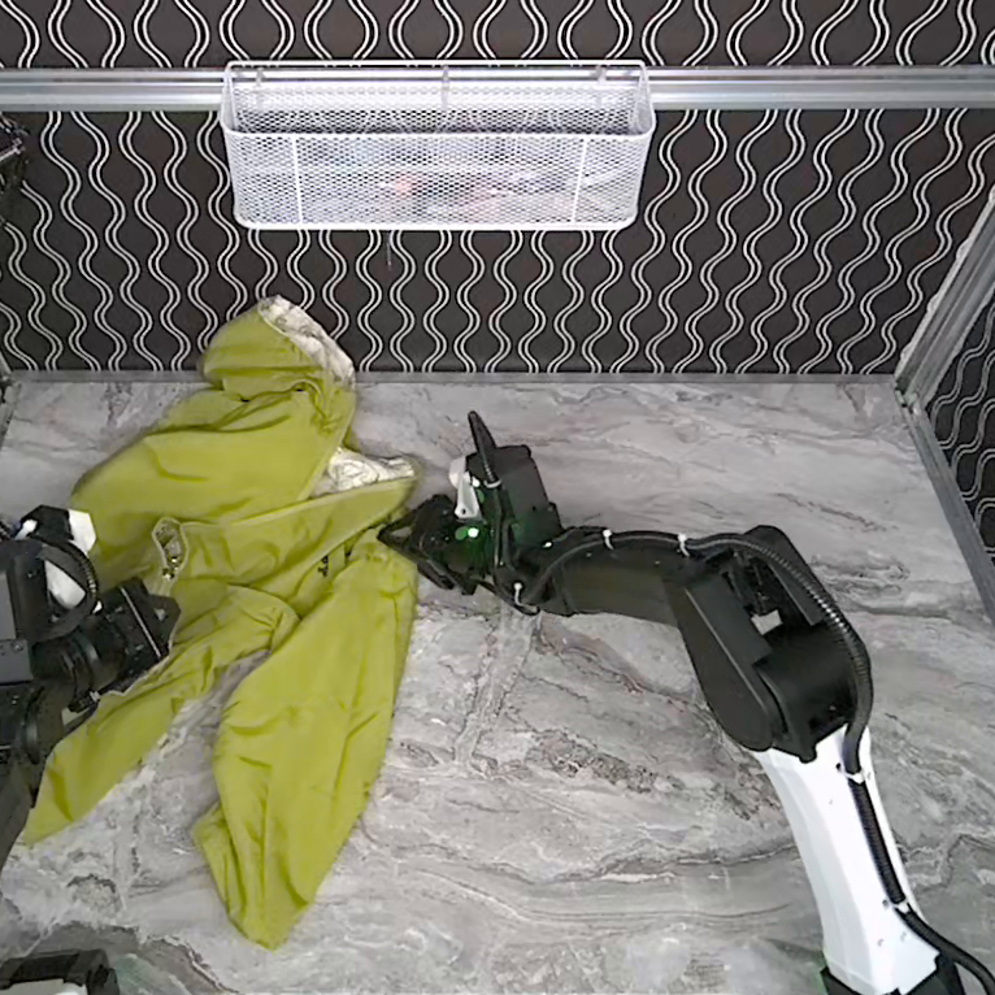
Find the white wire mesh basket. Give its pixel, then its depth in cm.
(556, 159), 96.0 cm
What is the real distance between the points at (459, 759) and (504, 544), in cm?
21.2
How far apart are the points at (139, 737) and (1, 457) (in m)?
0.419
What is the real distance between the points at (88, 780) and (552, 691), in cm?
44.8
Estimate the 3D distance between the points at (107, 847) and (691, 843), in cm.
52.2
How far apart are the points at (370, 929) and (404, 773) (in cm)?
13.9
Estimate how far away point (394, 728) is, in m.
0.928
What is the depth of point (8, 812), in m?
0.539
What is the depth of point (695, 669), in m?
0.648
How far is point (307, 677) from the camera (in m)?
0.909
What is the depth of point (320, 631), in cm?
95.4
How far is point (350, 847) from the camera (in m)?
0.860
